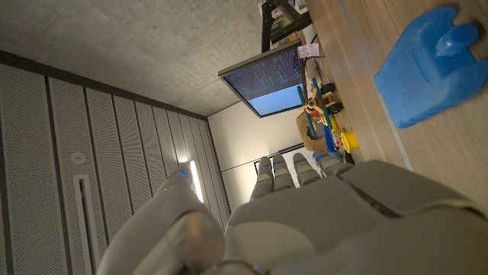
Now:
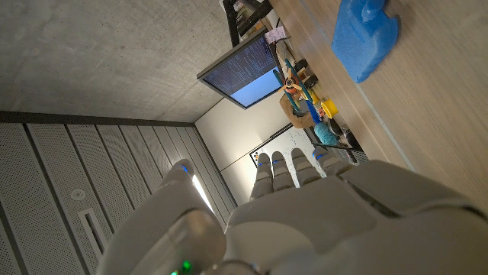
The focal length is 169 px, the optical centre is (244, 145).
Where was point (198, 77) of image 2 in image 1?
[219, 74]
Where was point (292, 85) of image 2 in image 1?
[314, 106]
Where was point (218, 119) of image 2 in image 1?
[231, 120]
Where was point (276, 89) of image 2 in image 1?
[295, 106]
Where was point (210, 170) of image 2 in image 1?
[212, 168]
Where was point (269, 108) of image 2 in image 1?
[284, 122]
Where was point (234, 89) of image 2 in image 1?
[253, 95]
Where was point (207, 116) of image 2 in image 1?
[221, 114]
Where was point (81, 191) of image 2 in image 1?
[81, 155]
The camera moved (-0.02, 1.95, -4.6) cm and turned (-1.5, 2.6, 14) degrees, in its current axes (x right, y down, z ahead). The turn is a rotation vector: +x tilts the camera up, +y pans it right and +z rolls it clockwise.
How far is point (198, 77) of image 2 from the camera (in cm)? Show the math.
Match in image 1: (219, 74)
Lens distortion: small, but non-square pixels can throw off triangulation
Depth ≈ 80.2 cm
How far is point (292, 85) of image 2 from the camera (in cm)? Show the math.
Match in image 1: (314, 106)
Lens distortion: small
With the camera's turn undone = (314, 106) rotated by (1.5, -2.6, -14) degrees = (294, 87)
Shift in x = 294 − 292 = 2 px, too small to triangulate
Depth ≈ 82.0 cm
